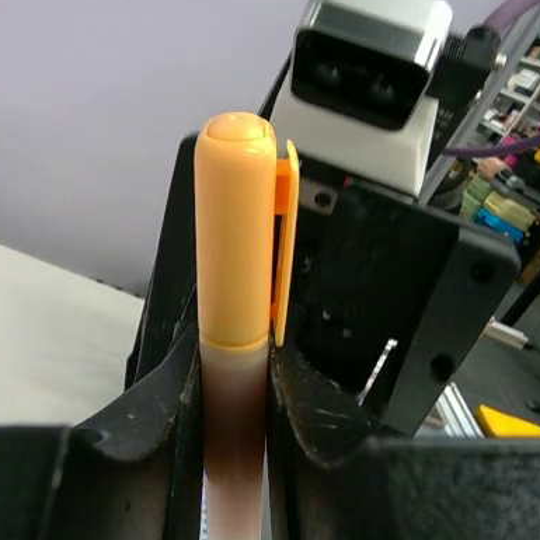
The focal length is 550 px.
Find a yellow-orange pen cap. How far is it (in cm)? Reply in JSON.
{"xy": [236, 154], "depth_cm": 8.8}
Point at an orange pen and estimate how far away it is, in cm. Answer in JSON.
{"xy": [246, 184], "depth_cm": 9.0}
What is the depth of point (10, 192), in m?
0.796
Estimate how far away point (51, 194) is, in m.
0.799
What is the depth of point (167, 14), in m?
0.691
